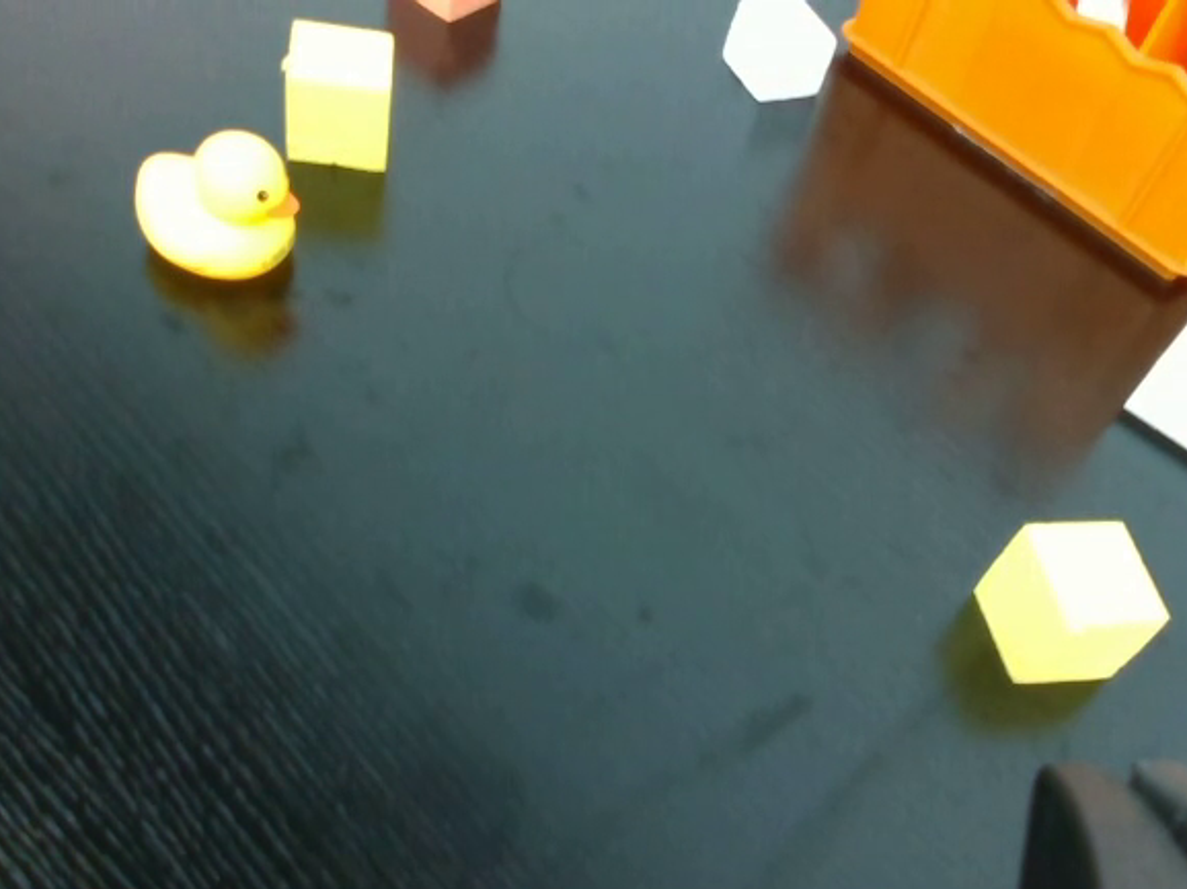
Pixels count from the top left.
Moving the yellow cube @ [1070, 604] over to the yellow duck requires a horizontal shift in the frame to the left.
the on-screen vertical direction for getting the yellow duck to the yellow cube @ [1070, 604] is down
